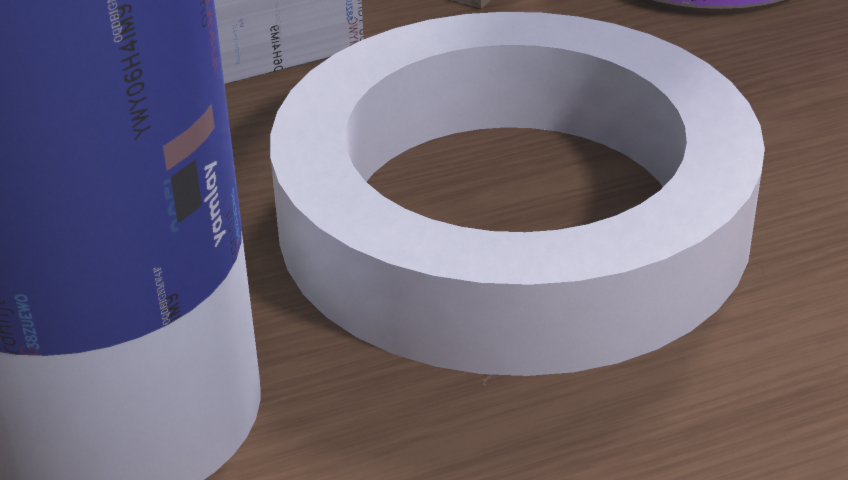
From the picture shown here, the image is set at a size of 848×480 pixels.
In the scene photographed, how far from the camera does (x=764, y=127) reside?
0.365m

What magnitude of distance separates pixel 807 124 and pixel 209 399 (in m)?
0.180

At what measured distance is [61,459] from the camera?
25.7cm

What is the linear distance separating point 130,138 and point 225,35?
0.159 meters

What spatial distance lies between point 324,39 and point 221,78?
0.493 ft

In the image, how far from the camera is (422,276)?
0.931 ft

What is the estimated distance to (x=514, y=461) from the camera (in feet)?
0.903

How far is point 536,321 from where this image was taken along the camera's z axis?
0.285 m

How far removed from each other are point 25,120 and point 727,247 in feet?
0.493

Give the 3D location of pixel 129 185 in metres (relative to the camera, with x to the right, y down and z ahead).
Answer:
(-0.046, -0.009, 0.228)

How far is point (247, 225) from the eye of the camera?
1.105 feet

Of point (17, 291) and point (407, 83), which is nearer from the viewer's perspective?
point (17, 291)

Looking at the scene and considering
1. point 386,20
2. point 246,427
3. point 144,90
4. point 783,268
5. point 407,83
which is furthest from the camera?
point 386,20

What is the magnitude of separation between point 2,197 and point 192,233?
0.111 feet

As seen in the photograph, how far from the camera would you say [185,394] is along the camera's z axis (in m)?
0.259

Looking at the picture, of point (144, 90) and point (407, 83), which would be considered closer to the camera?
point (144, 90)

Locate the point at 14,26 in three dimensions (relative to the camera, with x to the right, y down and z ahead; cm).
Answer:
(-5.8, -3.0, 20.5)

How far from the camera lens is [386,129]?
35.1cm

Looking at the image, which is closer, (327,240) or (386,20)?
(327,240)

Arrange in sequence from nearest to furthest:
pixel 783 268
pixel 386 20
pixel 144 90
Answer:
1. pixel 144 90
2. pixel 783 268
3. pixel 386 20

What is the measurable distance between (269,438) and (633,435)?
0.232ft

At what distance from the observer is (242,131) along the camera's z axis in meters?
0.369

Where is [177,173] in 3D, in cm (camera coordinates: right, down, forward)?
(-4.0, -1.1, 23.4)
